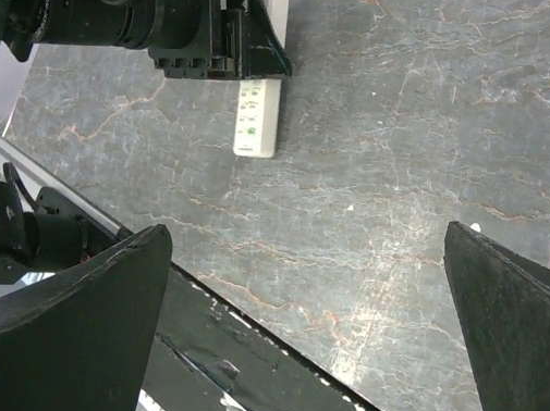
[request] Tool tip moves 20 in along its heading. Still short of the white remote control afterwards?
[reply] no
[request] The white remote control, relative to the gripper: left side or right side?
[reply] left
